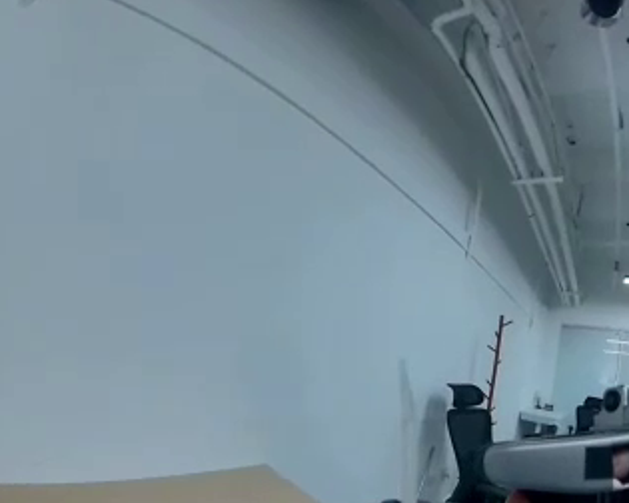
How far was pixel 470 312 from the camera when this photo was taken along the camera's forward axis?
211.6cm

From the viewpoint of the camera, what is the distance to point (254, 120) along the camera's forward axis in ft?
3.757

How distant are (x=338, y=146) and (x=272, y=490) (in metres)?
1.365

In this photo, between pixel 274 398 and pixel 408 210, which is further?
pixel 408 210

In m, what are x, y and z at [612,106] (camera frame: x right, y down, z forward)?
(1.698, -1.085, 1.339)

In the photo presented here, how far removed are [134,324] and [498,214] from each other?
114.71 inches

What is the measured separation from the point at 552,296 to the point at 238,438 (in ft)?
18.214

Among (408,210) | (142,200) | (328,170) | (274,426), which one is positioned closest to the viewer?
(142,200)

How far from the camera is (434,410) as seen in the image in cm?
170.1

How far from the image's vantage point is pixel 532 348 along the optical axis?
3480mm

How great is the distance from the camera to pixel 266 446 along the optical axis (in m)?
0.984

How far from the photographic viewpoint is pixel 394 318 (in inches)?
59.98

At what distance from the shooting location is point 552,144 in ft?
6.132

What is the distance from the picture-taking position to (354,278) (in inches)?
54.06

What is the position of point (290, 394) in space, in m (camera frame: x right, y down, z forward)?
(-0.113, 0.538, 1.092)

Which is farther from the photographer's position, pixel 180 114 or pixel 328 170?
pixel 328 170

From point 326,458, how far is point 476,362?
170.0 centimetres
